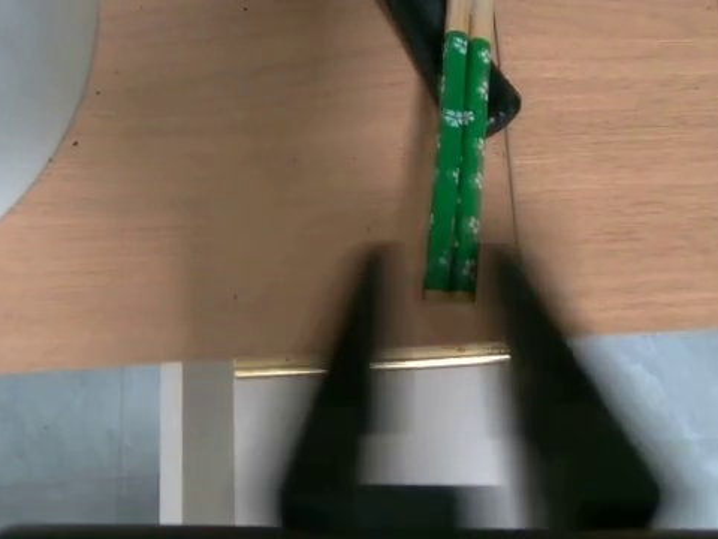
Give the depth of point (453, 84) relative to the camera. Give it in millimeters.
About 152 millimeters

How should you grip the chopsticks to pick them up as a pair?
Close gently across both, keeping them together.

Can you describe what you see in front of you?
A pair of wooden chopsticks with green, white-flowered ends rests on a black object on a wood-grain surface. Part of a white rounded object shows at the upper left, and below the surface's edge there is a pale panel with a gold-colored strip along its top. My dark gripper fingers are blurred in the foreground.

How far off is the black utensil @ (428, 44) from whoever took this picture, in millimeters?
About 159 millimeters

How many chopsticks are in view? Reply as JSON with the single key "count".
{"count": 2}

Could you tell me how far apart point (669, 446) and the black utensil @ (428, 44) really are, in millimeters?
About 958 millimeters

